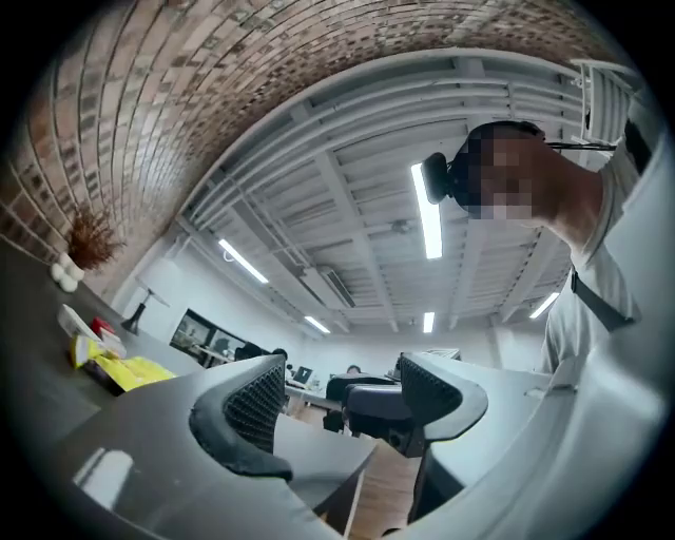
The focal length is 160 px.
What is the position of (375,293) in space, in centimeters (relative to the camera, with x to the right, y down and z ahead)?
(81.3, 55.1, 376.6)

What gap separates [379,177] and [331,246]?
4.664 feet

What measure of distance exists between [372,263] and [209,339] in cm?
409.8

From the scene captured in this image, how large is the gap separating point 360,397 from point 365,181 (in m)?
2.19

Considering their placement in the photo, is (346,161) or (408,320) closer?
(346,161)

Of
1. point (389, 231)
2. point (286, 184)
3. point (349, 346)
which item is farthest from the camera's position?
point (349, 346)

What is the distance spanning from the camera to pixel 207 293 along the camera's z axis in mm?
3009

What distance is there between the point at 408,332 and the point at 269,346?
4258mm

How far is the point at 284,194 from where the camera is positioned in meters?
2.19

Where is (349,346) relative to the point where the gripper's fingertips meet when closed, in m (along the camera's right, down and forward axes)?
(0.231, 2.404, 4.770)

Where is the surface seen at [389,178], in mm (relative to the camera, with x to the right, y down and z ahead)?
(596, -1162, 1797)

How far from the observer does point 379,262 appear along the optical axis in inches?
116.32

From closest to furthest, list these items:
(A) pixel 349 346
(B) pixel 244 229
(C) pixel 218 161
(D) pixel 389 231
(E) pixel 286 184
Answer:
(C) pixel 218 161 → (E) pixel 286 184 → (D) pixel 389 231 → (B) pixel 244 229 → (A) pixel 349 346

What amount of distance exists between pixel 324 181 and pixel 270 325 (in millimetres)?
4344

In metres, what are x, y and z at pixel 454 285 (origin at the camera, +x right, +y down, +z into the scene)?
(2.451, 0.316, 3.074)

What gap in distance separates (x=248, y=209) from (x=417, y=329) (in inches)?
203.45

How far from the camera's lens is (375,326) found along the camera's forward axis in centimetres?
498.9

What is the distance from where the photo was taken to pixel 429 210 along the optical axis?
141.0 cm

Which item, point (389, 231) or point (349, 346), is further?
point (349, 346)

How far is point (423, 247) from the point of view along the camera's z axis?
8.198ft

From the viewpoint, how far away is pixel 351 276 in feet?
11.19

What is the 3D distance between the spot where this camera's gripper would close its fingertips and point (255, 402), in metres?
0.07

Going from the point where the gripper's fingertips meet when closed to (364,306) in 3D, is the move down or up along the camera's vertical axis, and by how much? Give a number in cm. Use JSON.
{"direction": "down", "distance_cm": 93.2}

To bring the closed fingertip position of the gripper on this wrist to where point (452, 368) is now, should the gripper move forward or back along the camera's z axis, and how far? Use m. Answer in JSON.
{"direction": "back", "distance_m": 0.055}

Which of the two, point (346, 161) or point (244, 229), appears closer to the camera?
point (346, 161)

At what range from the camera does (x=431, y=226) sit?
60.36 inches

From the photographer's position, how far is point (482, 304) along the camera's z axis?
3.37 m
